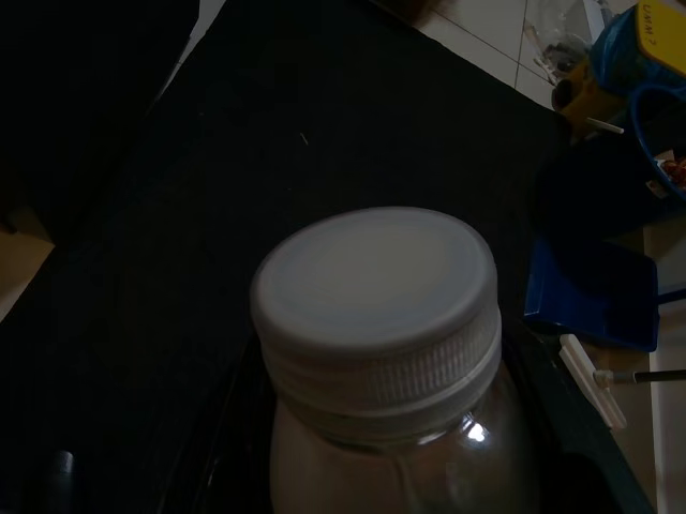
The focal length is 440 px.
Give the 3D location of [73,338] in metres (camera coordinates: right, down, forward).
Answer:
(-0.291, 0.095, 0.451)

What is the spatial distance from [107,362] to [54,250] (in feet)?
0.463

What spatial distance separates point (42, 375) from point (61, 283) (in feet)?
0.319

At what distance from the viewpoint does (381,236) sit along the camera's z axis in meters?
0.070

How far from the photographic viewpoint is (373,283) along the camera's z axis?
0.206ft

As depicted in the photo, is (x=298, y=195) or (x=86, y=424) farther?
(x=298, y=195)

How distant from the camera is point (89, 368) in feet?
1.469

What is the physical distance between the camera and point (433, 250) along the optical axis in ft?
0.222

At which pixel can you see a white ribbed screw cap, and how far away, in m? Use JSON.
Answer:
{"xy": [377, 312], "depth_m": 0.059}

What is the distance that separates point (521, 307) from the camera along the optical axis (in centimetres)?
69.3

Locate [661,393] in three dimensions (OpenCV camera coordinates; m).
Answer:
(0.484, 0.221, 0.653)

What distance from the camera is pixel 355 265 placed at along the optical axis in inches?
2.59

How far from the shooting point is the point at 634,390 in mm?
671

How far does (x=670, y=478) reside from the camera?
605 mm

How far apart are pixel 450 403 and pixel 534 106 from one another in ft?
3.055

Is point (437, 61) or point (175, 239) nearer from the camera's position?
point (175, 239)

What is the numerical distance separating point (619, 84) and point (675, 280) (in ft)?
1.182
